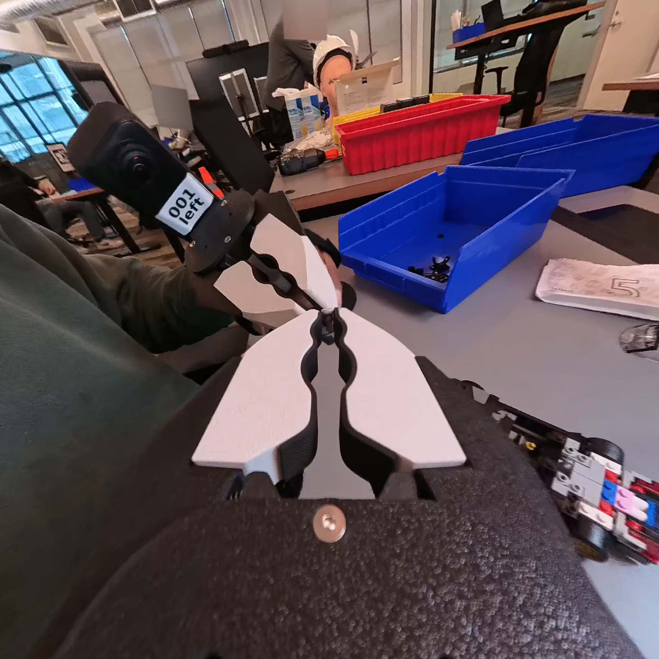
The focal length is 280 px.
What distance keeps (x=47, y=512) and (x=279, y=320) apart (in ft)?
0.63

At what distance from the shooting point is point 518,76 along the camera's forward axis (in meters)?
2.87

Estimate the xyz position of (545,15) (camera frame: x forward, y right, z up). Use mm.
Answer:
(2176, 1703, 2470)

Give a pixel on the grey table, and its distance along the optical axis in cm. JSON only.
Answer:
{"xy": [499, 357], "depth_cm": 30.7}

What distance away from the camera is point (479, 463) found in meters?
0.06

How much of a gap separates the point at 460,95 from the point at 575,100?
6200 millimetres

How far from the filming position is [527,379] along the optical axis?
0.921ft

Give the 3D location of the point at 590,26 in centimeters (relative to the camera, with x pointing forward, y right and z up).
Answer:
(407.4, 384.1, 446.3)

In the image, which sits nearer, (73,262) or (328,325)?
(328,325)

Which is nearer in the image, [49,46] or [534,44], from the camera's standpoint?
[534,44]

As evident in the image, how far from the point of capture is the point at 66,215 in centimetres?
261.2

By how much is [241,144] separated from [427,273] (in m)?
1.06

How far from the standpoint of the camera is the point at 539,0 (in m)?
2.15

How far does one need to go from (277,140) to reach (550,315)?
10.629 feet

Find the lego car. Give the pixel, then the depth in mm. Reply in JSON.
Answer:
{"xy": [585, 488], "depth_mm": 184}

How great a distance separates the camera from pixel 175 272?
360 mm

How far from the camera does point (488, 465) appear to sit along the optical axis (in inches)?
2.47

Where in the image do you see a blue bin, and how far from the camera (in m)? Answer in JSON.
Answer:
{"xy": [463, 282], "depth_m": 0.349}

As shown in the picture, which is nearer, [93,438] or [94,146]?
[94,146]

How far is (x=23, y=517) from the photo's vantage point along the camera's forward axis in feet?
0.54
